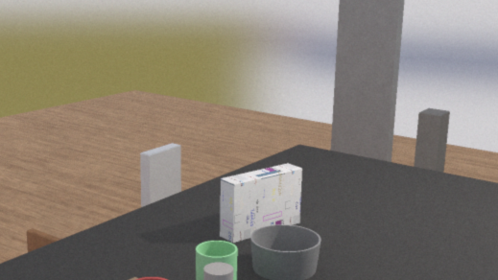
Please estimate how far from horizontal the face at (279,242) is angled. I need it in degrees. about 84 deg
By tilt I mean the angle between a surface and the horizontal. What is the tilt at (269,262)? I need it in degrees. about 84 deg
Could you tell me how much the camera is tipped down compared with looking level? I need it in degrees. about 15 deg
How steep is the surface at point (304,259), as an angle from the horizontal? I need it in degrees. about 84 deg
